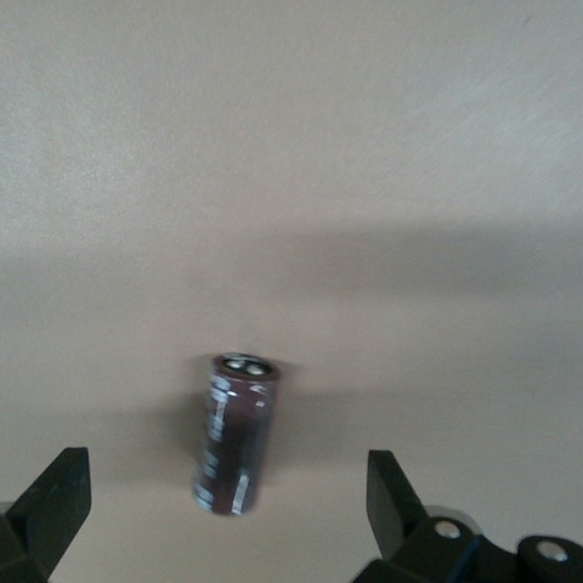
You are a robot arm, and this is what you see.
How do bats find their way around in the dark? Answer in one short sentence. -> Many bats use echolocation, making high-pitched calls and listening for the echoes.
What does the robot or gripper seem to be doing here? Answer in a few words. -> Reaching to pick something up
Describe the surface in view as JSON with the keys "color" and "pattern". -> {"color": "light beige-grey", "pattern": "plain"}
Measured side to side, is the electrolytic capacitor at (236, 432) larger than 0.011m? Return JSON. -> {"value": true}
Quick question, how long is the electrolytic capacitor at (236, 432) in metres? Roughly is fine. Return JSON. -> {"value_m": 0.07}
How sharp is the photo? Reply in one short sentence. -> The photo is somewhat blurry, with soft edges and unreadable printing.
